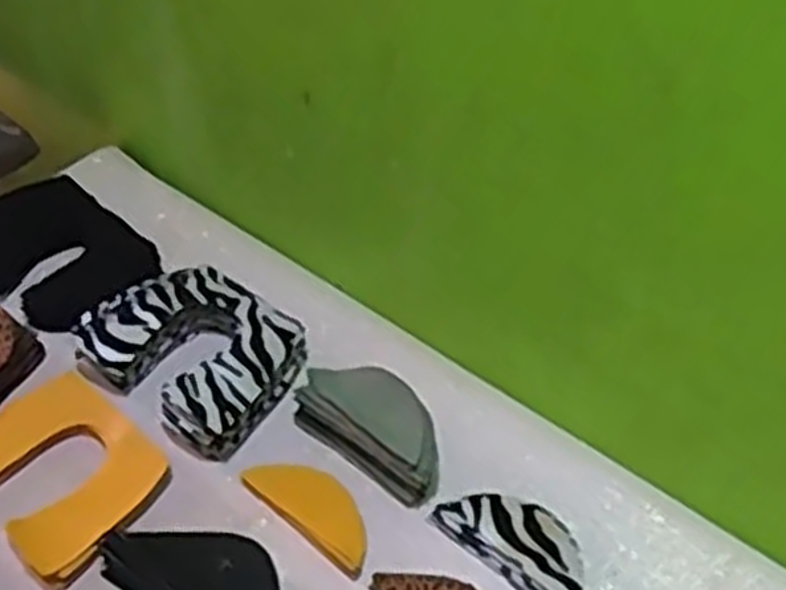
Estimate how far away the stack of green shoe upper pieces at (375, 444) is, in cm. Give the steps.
Edge pixels: (307, 372), (439, 470)
True size ≈ 11.8 cm
Apparent size = √((439 - 307)² + (470 - 372)²) = 164 px
Focal length ≈ 1060 px
Depth = focal length × true size / apparent size = 1060 × 11.8 / 164 = 76.3 cm
